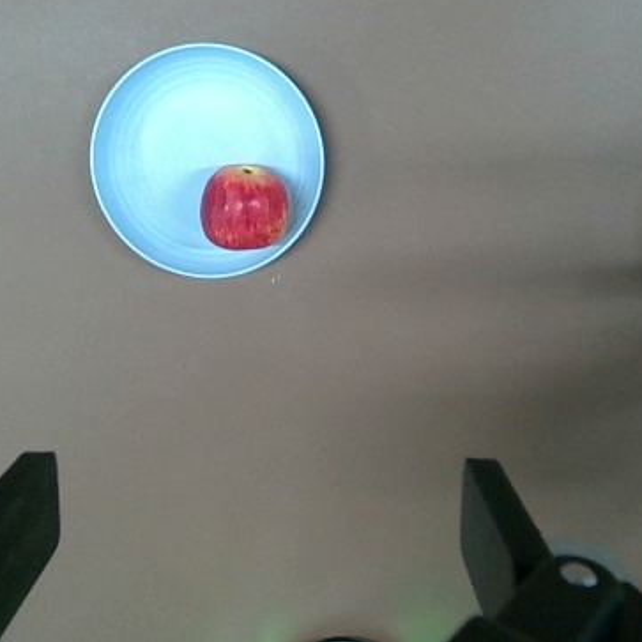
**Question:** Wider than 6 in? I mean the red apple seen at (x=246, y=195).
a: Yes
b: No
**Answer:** b: No

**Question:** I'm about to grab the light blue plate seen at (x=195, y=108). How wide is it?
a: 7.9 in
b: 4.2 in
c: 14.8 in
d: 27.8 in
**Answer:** a: 7.9 in

